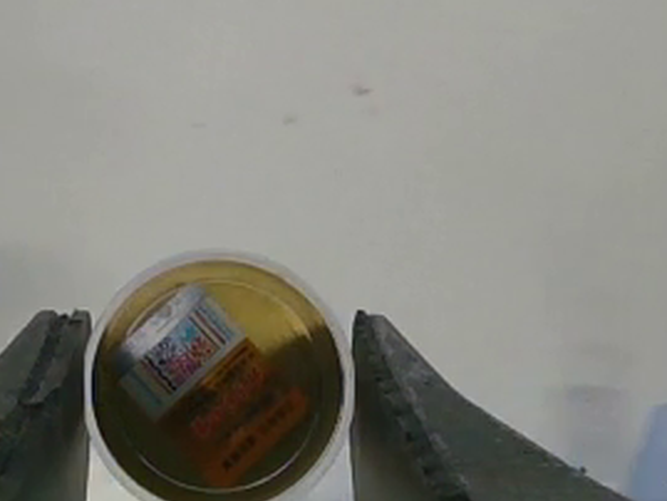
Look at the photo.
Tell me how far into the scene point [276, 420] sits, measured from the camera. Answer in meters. 0.14 m
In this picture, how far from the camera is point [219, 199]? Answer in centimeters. 28 cm
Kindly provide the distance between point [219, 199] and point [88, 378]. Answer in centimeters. 16 cm
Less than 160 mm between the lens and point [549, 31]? no
